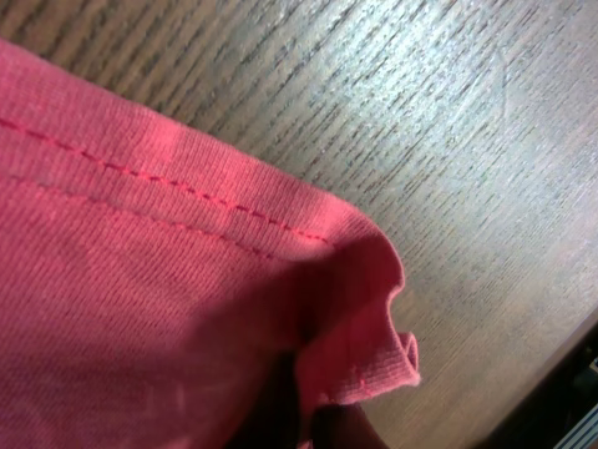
[INFO] camera depth of pixel 239,312: 83 millimetres
[INFO] estimated depth of pixel 507,24: 78 millimetres
[INFO] camera depth of pixel 563,187: 116 millimetres
[INFO] pixel 70,246 z distance from camera: 62 millimetres
